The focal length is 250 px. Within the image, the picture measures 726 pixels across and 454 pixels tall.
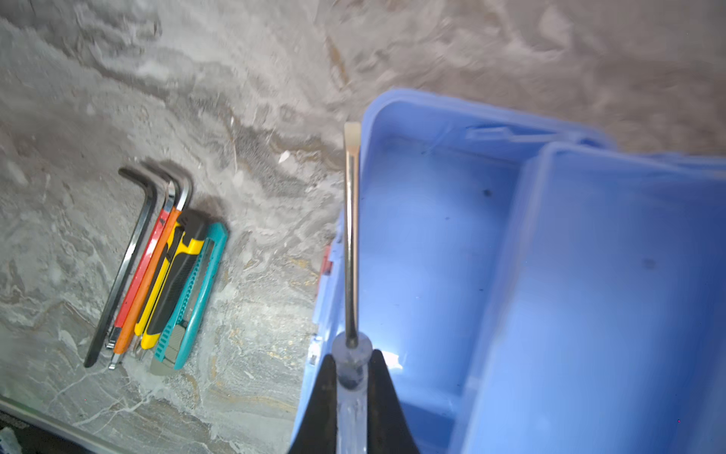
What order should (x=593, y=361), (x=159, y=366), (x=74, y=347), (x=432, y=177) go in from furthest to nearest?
1. (x=74, y=347)
2. (x=159, y=366)
3. (x=432, y=177)
4. (x=593, y=361)

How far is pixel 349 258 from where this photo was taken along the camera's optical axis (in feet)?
0.269

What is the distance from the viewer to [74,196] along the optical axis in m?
0.274

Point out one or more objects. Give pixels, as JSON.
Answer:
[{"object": "flat-tip screwdriver", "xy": [350, 235]}]

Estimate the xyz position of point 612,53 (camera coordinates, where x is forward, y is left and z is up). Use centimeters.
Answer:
(20.8, -22.0, 13.0)

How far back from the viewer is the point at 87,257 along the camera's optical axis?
0.275 metres

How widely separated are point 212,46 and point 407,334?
319 mm

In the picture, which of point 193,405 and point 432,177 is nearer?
point 432,177

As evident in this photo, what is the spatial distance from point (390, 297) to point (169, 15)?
33.9 cm

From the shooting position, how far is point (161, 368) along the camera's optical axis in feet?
0.827

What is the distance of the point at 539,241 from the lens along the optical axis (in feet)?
0.482

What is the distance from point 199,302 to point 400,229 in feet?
0.665

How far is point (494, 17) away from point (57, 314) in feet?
1.720

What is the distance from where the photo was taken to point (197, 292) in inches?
9.74

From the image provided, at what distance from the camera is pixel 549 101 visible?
21.5cm

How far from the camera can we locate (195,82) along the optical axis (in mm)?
252

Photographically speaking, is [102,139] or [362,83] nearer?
[362,83]

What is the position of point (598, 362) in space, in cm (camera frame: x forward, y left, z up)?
(14.6, -14.6, -7.5)
